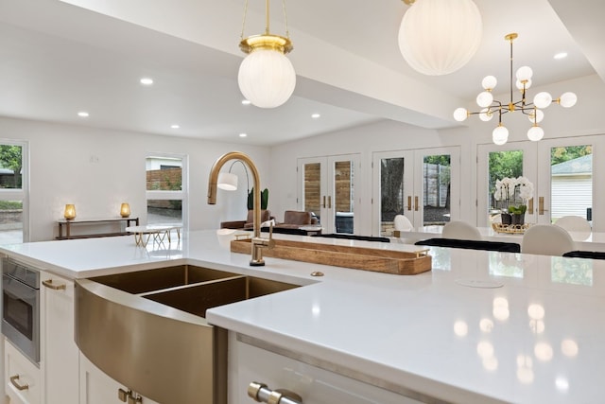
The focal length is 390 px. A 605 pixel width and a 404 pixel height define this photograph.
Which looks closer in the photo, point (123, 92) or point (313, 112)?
point (123, 92)

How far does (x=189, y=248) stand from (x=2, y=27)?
8.79ft

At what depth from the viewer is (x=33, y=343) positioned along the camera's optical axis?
1667 millimetres

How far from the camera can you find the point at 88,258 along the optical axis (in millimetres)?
1632

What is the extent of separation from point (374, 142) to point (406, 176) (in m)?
0.95

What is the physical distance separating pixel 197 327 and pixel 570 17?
287 cm

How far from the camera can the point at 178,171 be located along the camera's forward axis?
26.1ft

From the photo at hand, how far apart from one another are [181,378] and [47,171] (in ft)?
21.1

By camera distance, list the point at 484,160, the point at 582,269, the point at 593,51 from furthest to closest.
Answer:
the point at 484,160, the point at 593,51, the point at 582,269

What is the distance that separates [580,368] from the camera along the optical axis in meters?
0.57

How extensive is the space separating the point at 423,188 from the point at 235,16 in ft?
16.3

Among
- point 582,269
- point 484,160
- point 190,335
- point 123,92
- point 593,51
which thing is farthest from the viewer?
point 484,160

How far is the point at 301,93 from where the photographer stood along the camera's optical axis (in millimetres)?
3943

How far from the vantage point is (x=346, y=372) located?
67cm

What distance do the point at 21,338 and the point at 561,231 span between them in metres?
3.31

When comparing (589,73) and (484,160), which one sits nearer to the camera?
(589,73)

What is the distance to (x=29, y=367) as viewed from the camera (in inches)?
68.1

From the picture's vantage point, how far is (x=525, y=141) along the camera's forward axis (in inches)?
227

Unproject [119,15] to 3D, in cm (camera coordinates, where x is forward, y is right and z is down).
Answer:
(223, -105, -107)

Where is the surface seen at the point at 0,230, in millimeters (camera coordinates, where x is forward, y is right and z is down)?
(5855, -4544, 427)

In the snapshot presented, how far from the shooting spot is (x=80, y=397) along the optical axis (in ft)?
4.49

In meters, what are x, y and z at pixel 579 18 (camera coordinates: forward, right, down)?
(2.45, 1.74, -1.15)

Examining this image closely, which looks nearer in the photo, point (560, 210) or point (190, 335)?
point (190, 335)
